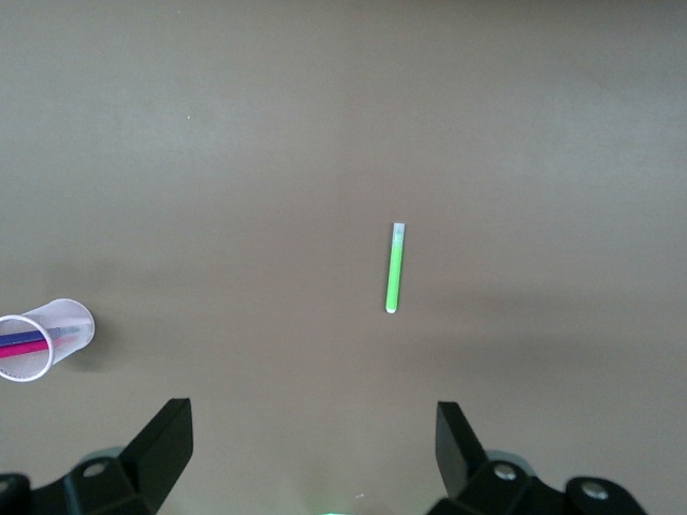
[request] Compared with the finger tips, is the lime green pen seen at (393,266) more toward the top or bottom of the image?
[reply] The lime green pen seen at (393,266) is nearer the top of the image than the finger tips.
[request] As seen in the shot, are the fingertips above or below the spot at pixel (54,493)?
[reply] The fingertips appear above the spot at pixel (54,493) in the shot.
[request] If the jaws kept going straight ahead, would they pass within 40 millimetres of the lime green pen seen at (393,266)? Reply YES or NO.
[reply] NO
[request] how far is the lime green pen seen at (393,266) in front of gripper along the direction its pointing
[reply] Depth-wise, along the approach, the lime green pen seen at (393,266) lies in front of the fingers by 17.0 inches.
